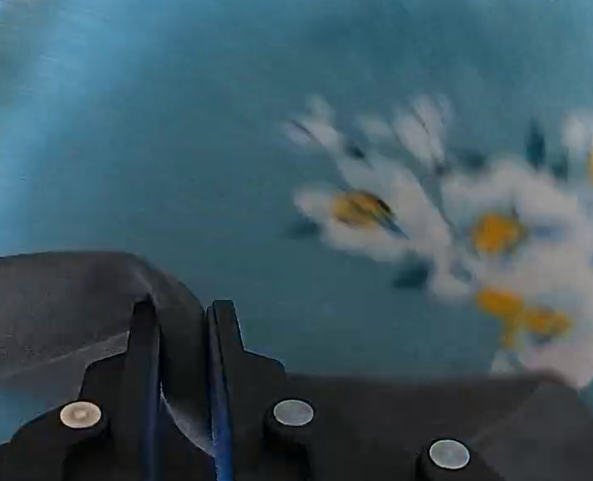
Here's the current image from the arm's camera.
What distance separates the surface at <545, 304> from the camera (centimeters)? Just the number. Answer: 20.1
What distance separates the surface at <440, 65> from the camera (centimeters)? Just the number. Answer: 24.4
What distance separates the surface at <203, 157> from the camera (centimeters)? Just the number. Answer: 24.4
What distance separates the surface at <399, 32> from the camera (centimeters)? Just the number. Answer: 25.4
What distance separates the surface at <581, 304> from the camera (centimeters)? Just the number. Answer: 19.8
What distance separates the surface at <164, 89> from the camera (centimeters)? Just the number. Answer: 26.0
